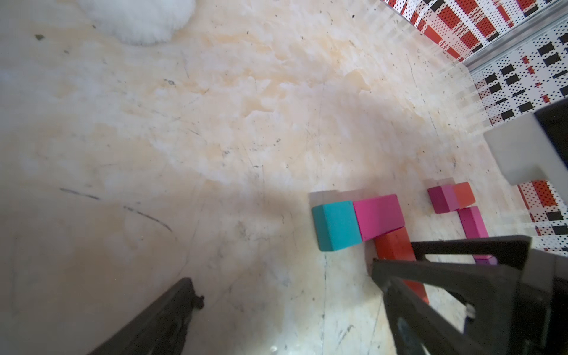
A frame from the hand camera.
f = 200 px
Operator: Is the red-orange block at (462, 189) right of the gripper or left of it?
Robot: Looks like right.
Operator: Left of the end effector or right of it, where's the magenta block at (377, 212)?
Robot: Confirmed: right.
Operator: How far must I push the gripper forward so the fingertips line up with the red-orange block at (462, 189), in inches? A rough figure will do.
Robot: Something like 6 in.
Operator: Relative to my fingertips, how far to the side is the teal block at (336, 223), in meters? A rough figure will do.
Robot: I'd say 0.03 m right.
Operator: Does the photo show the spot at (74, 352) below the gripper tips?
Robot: Yes.
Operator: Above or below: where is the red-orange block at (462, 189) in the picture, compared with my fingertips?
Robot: The red-orange block at (462, 189) appears above the fingertips in the picture.
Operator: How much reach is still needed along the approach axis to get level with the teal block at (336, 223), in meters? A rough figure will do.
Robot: Roughly 0.05 m.
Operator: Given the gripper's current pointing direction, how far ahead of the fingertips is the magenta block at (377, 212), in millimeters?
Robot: The magenta block at (377, 212): 71 mm.
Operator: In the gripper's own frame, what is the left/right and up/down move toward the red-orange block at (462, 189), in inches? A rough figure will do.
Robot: It's 9 in right and 2 in down.
